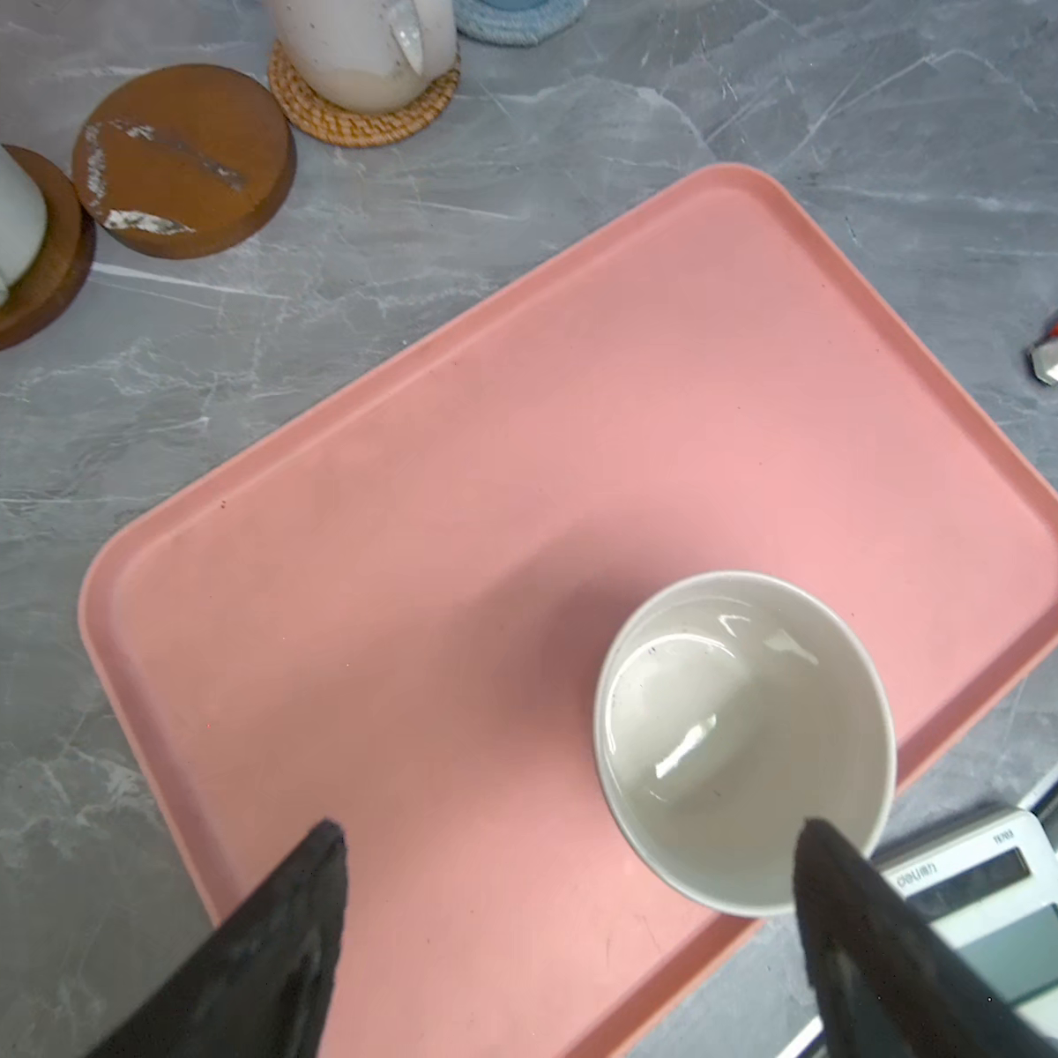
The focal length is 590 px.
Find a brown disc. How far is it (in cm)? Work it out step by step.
Position in the image: (184, 145)
Opposite edges: (81, 201), (286, 122)
Apparent size = √((286 − 81)² + (201 − 122)²) = 220 px
Real size ≈ 10.8 cm
Depth = focal length × real size / apparent size = 590 × 10.8 / 220 = 29.0 cm
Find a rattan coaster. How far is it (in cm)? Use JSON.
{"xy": [320, 119], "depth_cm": 32.5}
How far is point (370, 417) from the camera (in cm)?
28.3
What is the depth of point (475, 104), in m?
0.338
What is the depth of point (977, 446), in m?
0.286
